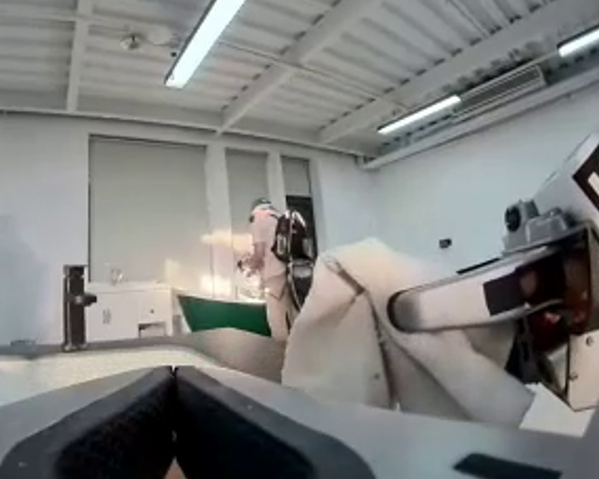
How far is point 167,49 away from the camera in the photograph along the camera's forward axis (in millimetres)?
2386

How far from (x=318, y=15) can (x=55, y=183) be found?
306.3 centimetres

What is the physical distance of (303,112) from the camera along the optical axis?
428.8 centimetres

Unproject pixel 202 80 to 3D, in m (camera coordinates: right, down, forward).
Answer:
(-0.935, -1.712, 3.037)

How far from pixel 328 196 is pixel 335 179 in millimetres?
365

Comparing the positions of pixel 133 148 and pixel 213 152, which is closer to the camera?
pixel 133 148

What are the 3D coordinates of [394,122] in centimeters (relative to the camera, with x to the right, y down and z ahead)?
(132.5, -151.7, 431.2)

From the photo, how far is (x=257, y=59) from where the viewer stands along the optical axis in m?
2.92

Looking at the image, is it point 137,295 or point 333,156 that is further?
point 333,156

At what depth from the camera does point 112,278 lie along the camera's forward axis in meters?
3.00

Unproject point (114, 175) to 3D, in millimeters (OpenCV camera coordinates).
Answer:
(-2052, -737, 3102)

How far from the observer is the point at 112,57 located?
87.99 inches

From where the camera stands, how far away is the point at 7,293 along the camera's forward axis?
84.13 inches

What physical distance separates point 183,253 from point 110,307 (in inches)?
52.88

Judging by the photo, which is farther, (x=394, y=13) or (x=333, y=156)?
(x=333, y=156)

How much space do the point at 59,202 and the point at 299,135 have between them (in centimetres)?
348.6

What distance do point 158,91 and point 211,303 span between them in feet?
7.79

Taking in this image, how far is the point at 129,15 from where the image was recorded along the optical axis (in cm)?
184.5

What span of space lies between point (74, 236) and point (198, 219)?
1568mm

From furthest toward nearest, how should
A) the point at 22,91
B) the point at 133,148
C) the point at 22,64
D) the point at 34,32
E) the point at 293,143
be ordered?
the point at 293,143 > the point at 133,148 > the point at 22,91 > the point at 22,64 > the point at 34,32

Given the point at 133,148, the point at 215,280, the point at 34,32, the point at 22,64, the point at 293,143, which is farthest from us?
the point at 293,143

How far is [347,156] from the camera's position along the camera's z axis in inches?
225.88

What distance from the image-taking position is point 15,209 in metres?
2.25
